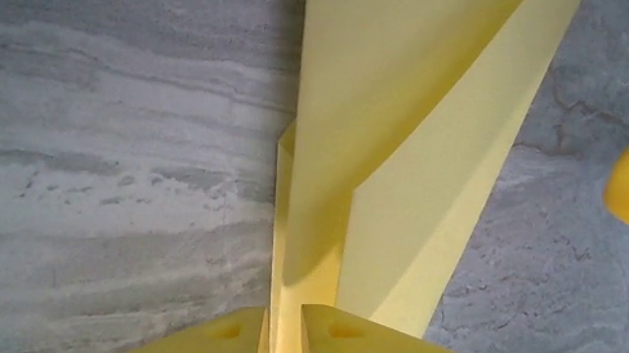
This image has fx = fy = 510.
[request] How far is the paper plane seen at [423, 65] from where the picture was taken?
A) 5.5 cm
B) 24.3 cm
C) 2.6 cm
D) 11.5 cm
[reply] D
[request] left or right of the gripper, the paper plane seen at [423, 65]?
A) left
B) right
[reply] B
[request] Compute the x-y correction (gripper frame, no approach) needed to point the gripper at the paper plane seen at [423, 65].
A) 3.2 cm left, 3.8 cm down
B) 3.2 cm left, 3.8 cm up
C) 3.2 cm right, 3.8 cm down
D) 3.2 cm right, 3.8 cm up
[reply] D
